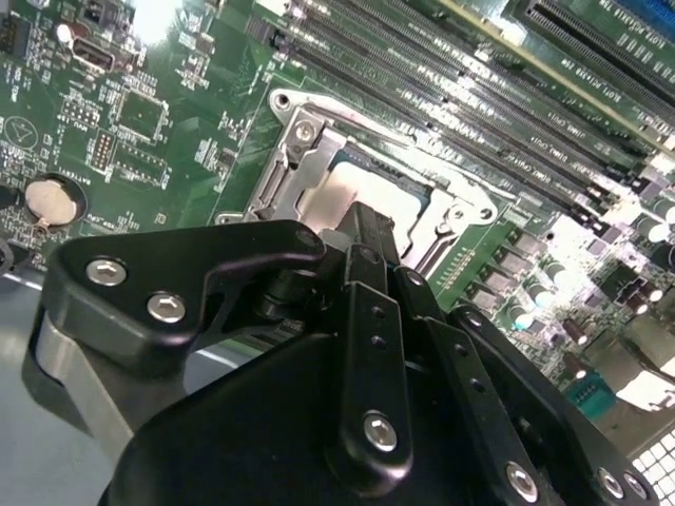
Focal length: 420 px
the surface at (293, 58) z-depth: 14.7 centimetres
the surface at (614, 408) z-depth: 20.9 centimetres
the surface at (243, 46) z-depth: 14.9 centimetres
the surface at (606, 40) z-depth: 13.8 centimetres
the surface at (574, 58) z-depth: 15.0 centimetres
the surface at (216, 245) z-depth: 9.4 centimetres
